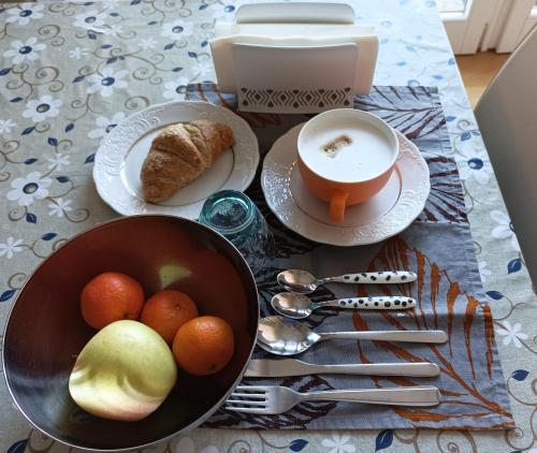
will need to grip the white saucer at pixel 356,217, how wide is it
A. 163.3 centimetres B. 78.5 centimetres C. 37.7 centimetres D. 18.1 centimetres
D

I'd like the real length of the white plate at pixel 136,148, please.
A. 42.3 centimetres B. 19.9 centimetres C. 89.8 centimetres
B

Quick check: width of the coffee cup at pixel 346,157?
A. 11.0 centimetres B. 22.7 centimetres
A

